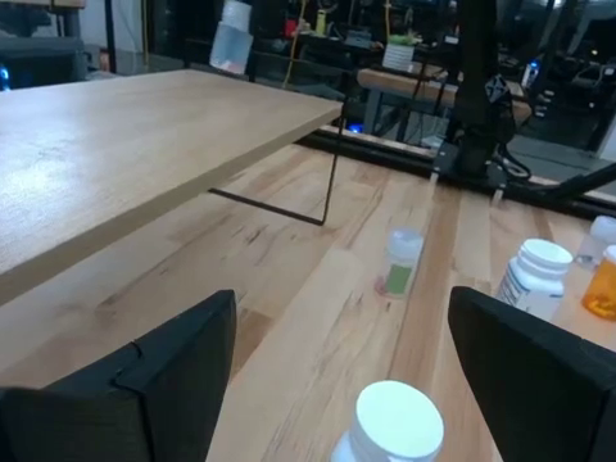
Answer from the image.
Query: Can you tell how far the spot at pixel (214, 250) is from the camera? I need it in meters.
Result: Around 0.43 metres
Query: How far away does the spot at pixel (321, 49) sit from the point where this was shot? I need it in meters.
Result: Around 2.88 metres
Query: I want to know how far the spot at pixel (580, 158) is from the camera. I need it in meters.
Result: Around 3.41 metres
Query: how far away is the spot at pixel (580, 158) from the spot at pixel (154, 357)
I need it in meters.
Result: Around 4.08 metres
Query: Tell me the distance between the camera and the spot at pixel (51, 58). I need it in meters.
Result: Around 3.04 metres
